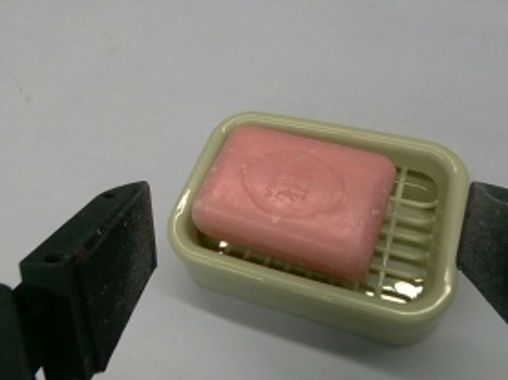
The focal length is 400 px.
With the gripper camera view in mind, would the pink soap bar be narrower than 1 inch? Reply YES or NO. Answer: NO
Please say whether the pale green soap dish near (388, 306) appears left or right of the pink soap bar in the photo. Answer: right
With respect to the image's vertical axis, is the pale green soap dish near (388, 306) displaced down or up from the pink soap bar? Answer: down
